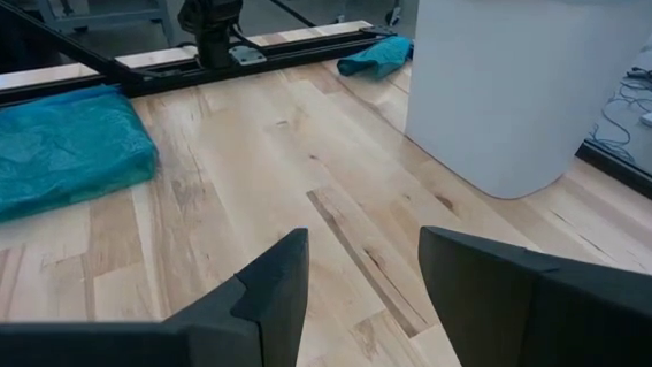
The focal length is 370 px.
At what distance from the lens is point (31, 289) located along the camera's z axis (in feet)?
1.079

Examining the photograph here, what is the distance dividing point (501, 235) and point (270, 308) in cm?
37.8

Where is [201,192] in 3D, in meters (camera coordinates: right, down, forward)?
(-0.143, 0.010, 0.429)

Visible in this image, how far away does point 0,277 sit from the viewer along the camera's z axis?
0.337 m

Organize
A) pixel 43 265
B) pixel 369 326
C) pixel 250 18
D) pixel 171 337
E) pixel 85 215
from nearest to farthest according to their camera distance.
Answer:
1. pixel 171 337
2. pixel 369 326
3. pixel 43 265
4. pixel 85 215
5. pixel 250 18

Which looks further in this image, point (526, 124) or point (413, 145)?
point (413, 145)

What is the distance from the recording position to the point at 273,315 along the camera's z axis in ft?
0.217

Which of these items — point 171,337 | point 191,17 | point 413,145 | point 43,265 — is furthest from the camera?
point 191,17

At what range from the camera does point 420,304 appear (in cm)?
32.5

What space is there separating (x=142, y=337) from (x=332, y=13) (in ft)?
12.205

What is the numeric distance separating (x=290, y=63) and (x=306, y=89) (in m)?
0.098

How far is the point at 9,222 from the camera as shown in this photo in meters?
0.387

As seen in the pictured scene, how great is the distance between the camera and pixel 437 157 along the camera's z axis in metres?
0.476

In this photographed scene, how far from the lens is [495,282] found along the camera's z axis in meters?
0.071

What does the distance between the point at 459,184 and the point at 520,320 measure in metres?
0.408

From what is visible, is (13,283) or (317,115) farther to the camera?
(317,115)

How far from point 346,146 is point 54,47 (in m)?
0.434

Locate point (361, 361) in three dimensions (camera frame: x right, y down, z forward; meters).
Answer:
(0.027, 0.137, 0.286)

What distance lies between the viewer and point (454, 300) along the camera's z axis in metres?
0.084

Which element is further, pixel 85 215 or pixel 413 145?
pixel 413 145

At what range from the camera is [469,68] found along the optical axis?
1.219 ft

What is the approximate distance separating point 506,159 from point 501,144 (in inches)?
0.74

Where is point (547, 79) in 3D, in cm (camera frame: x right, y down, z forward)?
(19.8, -9.2, 32.6)
